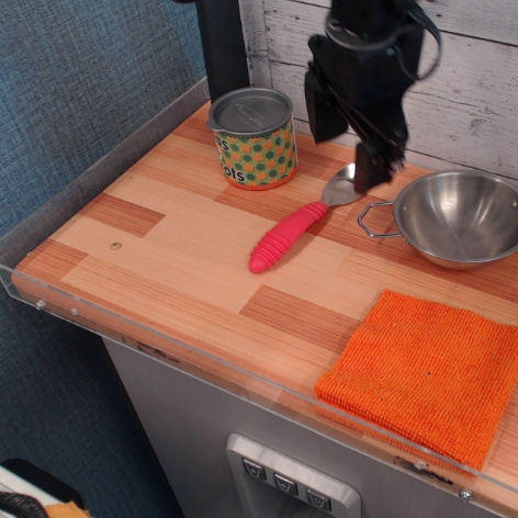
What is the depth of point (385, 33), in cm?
35.7
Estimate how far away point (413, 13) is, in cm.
37.1
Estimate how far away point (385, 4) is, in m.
0.341
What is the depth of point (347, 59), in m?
0.370
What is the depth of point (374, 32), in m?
0.348
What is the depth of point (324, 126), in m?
0.453
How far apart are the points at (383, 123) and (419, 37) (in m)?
0.051
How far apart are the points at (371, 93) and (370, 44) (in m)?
0.041
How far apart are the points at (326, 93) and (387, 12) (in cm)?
9.1
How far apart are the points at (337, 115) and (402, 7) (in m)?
0.121
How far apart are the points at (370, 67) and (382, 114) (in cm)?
2.9
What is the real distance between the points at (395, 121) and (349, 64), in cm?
4.2
